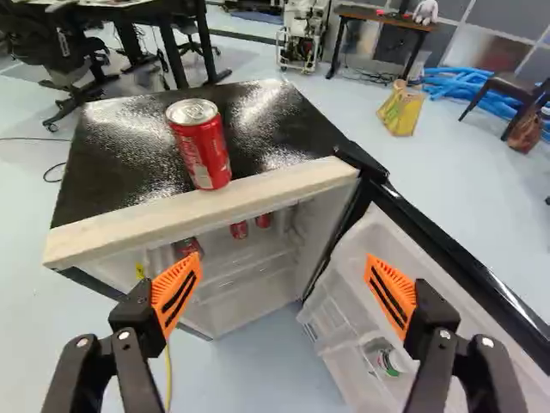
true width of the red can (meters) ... 0.056
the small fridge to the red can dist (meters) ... 0.069
